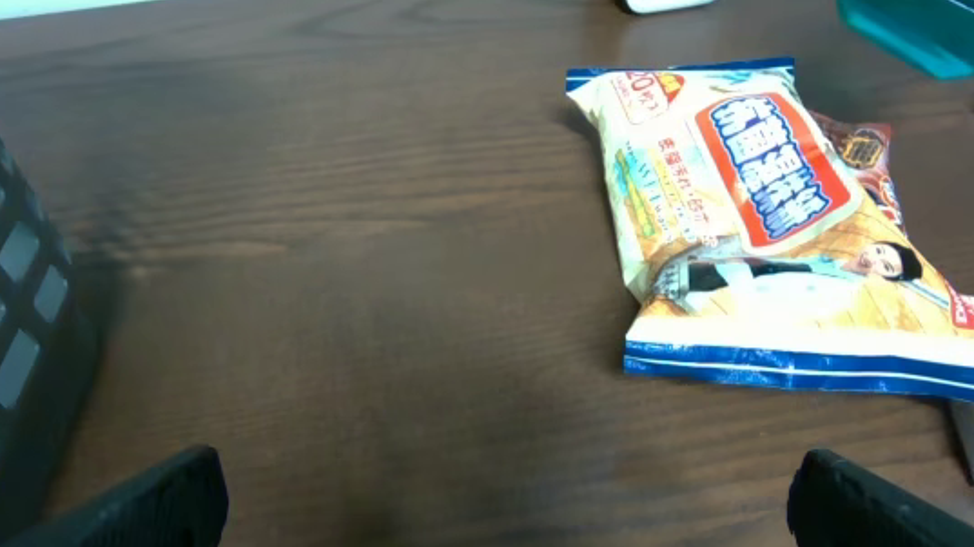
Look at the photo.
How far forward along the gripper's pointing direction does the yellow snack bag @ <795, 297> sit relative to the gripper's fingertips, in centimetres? 11.3
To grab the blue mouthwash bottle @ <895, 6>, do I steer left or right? right
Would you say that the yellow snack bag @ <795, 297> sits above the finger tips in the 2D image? yes
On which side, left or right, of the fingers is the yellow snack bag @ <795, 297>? right
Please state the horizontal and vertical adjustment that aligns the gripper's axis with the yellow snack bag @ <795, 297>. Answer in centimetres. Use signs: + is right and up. 10.4, -2.8
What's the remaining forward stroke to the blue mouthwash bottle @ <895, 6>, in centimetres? 18.0
